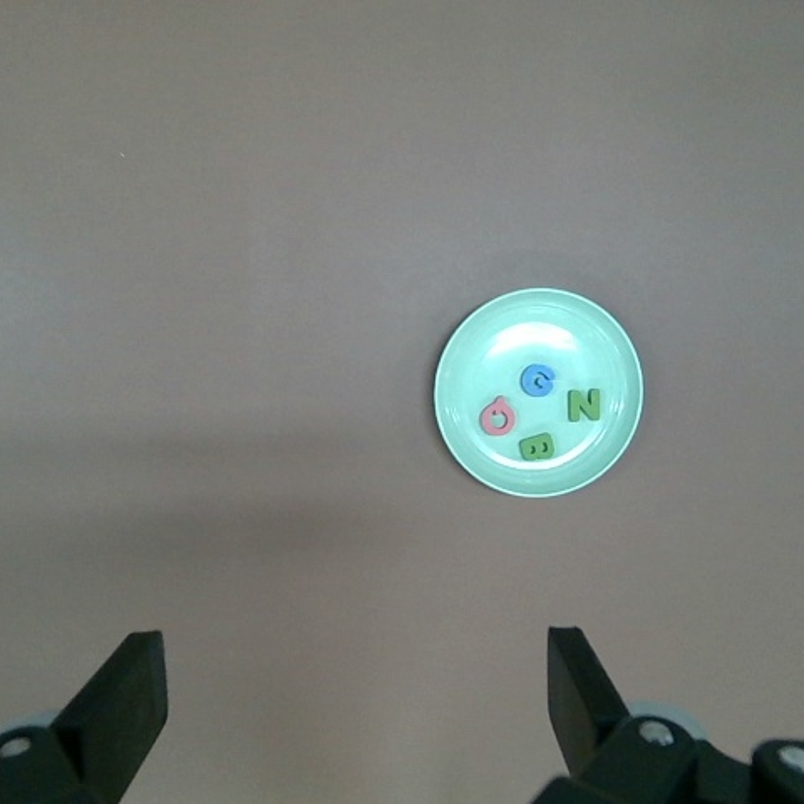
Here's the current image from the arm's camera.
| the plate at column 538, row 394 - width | 20 cm |
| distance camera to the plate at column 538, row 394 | 63 cm |
